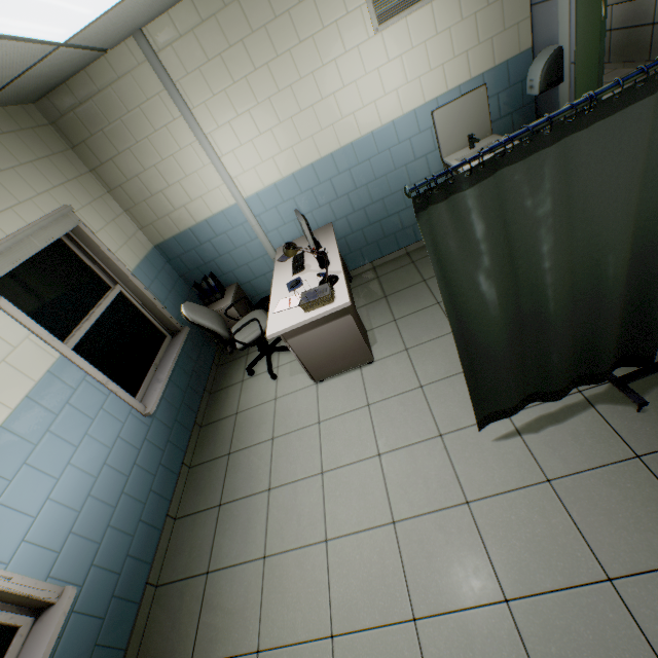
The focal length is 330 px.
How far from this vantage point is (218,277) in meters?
4.64

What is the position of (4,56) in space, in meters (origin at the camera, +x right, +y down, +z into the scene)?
(-2.17, -1.83, 2.20)

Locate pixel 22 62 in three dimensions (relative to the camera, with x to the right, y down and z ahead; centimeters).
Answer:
(-224, -195, 241)

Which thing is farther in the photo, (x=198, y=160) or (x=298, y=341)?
(x=198, y=160)

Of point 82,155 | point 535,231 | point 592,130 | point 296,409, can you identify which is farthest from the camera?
point 82,155

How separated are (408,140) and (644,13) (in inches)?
211

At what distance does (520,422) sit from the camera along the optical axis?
2.33m

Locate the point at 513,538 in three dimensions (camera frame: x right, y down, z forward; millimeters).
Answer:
(1059, 1200, 1888)

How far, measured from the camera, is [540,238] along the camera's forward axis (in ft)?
4.74

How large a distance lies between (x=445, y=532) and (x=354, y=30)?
14.2ft

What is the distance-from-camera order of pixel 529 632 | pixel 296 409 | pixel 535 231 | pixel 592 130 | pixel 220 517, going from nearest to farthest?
1. pixel 592 130
2. pixel 535 231
3. pixel 529 632
4. pixel 220 517
5. pixel 296 409

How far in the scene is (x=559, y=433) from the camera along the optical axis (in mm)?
2174

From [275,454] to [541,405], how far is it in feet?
7.30

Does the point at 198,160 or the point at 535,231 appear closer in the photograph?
the point at 535,231

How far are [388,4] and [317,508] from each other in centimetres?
448

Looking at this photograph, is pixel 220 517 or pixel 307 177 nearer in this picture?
pixel 220 517

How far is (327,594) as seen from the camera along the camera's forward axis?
2076mm

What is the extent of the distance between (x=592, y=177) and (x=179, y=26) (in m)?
3.73

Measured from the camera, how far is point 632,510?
1760 mm

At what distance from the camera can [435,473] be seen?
2.33 m

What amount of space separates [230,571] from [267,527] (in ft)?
1.23

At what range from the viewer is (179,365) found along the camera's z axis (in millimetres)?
3881

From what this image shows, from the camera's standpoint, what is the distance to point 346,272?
459 cm
